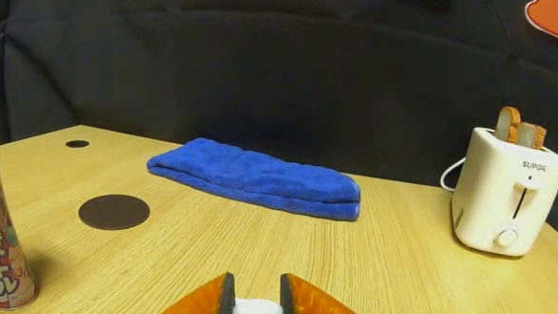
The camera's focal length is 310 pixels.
### Between the point at [72, 36] and the folded blue towel @ [256, 178], which is further from where the shot was taken?
Of the two, the folded blue towel @ [256, 178] and the point at [72, 36], the farther is the point at [72, 36].

### Between the white toaster @ [506, 200] and the dark round coaster @ [114, 212], which is further from where the shot was taken?
Of the two, the dark round coaster @ [114, 212] and the white toaster @ [506, 200], the farther is the dark round coaster.

### Between the point at [278, 44] and the point at [75, 194], which is further from where the shot was taken?
Of the two, the point at [75, 194] and the point at [278, 44], the farther is the point at [278, 44].

